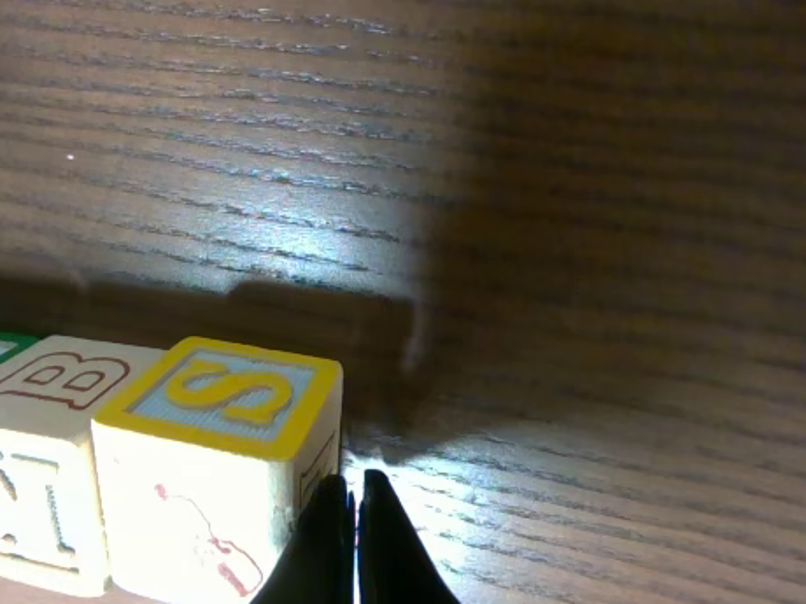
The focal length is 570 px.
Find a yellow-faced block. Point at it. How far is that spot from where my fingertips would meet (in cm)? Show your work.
Where the fingertips would meet: at (344, 521), depth ≈ 9.5 cm
Yellow-faced block: at (216, 435), depth ≈ 7.6 cm
Ahead = object depth − fingertip depth = 7.6 − 9.5 = -1.9 cm
Right of the fingertips ≈ -1.7 cm
Down from the fingertips ≈ -1.8 cm
Total distance = √(ahead² + right² + down²) = √((-1.9)² + (-1.7)² + (-1.8)²) = 3.1 cm
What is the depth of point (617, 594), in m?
0.102
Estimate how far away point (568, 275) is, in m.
0.084
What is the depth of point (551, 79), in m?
0.076
